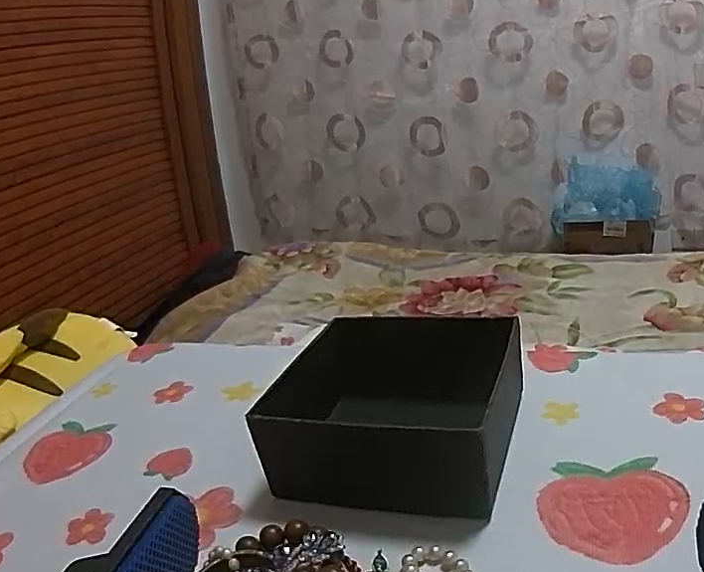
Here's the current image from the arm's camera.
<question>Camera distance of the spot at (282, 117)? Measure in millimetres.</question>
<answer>2371 millimetres</answer>
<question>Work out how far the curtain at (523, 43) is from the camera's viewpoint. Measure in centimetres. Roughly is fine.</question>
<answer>197 centimetres</answer>
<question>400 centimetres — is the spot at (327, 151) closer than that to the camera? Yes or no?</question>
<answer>yes</answer>
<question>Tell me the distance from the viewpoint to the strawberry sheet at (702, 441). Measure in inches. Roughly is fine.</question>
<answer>12 inches</answer>
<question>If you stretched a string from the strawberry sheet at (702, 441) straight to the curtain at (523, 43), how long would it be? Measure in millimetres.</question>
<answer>1951 millimetres</answer>
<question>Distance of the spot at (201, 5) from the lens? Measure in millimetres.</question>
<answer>2307 millimetres</answer>
